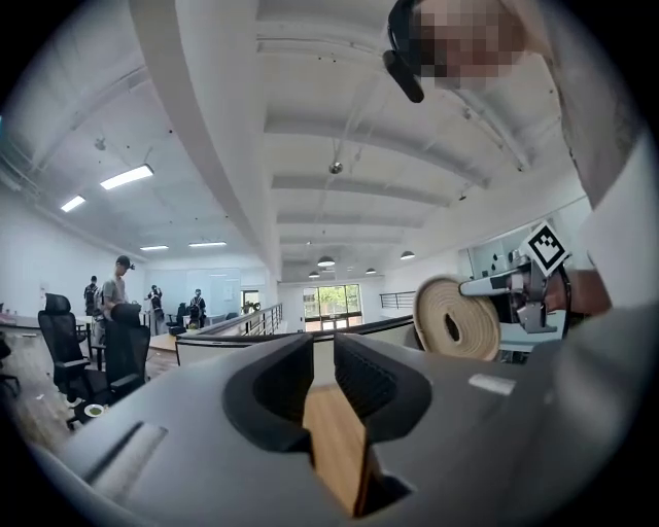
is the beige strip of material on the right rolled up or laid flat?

rolled up

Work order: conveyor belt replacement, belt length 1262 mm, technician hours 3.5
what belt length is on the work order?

The belt length is 1262 mm.

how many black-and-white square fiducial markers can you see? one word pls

One

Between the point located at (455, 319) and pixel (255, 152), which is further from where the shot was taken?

Pixel (255, 152)

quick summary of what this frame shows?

A fisheye view past dark gripper jaws into a bright white office with desk chairs, a few people in the background and a rolled beige strip on the right.

